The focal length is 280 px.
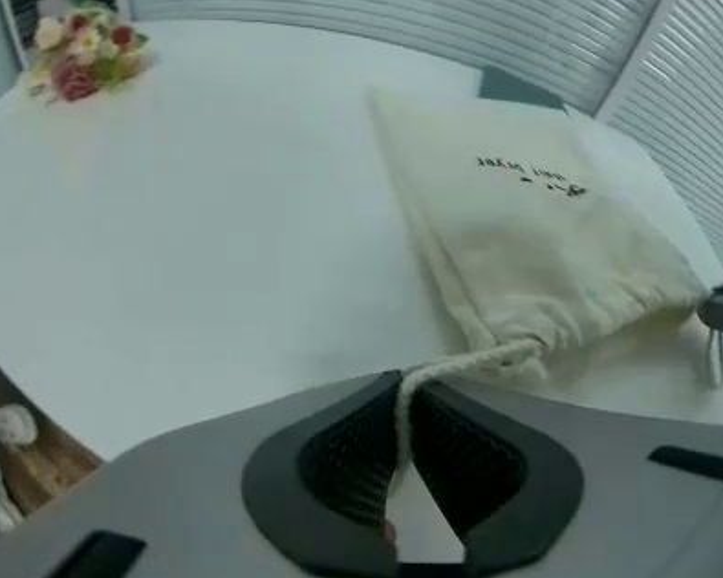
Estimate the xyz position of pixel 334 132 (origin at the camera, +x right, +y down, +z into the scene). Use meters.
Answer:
(-0.027, -0.132, 0.212)

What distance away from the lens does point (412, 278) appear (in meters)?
0.154

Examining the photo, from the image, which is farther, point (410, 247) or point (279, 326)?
point (410, 247)

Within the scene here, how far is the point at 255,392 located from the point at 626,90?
71.2 centimetres

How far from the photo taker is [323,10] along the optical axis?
0.347 m

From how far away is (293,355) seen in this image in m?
0.129

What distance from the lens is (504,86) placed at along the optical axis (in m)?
0.311

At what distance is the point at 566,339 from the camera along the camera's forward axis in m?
0.132

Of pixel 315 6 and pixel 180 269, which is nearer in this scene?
pixel 180 269

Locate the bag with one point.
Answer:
(531,220)

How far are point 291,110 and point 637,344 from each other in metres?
0.345

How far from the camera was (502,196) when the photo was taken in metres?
0.179

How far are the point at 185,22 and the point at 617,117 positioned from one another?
93.1cm

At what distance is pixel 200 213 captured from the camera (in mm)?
159

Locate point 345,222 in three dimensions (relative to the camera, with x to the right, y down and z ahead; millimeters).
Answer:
(-11, -41, 168)

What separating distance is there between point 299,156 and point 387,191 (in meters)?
0.073

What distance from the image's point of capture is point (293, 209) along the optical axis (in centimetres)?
16.8

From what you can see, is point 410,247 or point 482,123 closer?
point 410,247
